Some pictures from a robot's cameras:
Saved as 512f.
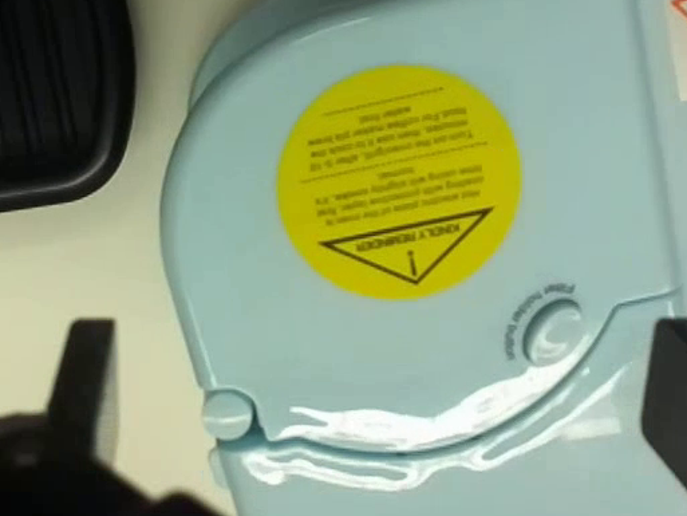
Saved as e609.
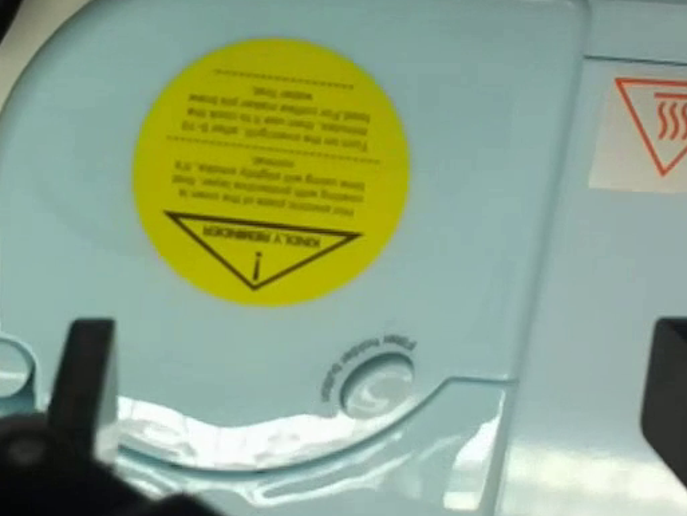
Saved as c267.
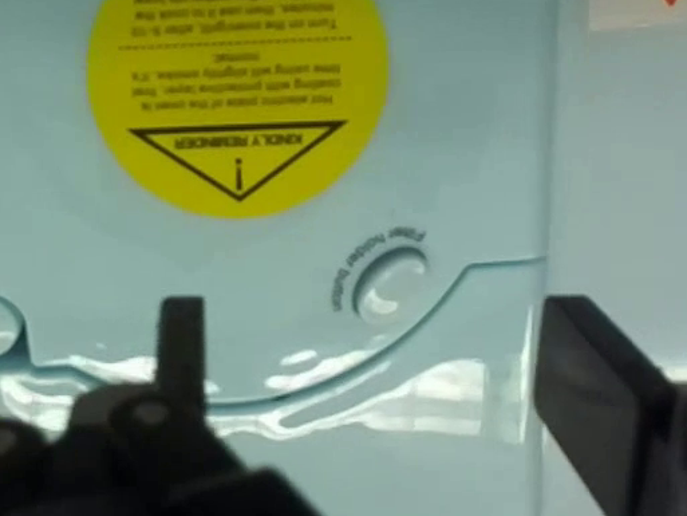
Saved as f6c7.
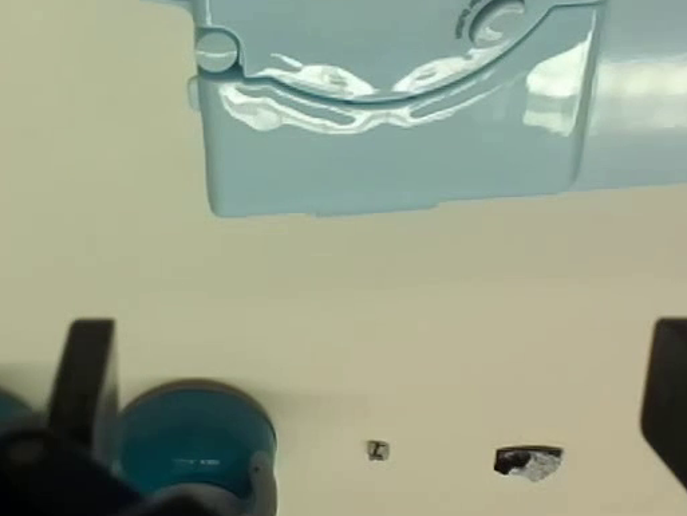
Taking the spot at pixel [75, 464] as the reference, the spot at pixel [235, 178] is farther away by 25.7 cm.
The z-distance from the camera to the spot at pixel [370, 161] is 37.0 cm.
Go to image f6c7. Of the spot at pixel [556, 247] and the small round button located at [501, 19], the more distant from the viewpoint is the spot at pixel [556, 247].
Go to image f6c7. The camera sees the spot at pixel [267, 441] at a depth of 74.5 cm.
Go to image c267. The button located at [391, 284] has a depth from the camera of 23.2 cm.
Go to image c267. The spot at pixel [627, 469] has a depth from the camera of 14.4 cm.
